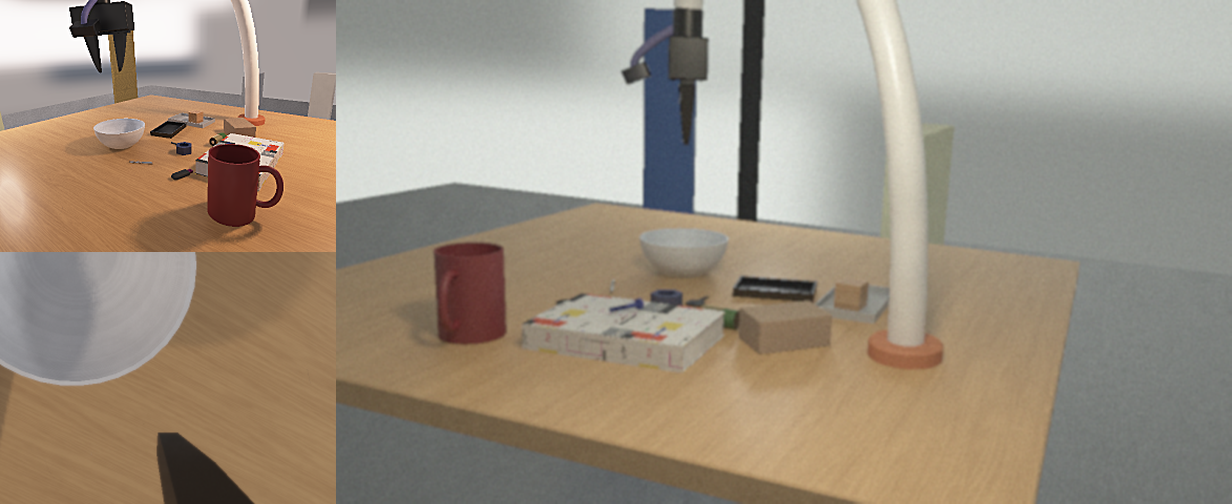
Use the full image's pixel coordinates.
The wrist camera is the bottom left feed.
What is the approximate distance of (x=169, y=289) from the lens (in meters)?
0.27

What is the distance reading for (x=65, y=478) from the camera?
1.244 feet

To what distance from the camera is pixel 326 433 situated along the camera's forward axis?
379 mm

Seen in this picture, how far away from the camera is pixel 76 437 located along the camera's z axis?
14.17 inches

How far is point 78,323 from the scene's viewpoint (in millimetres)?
297
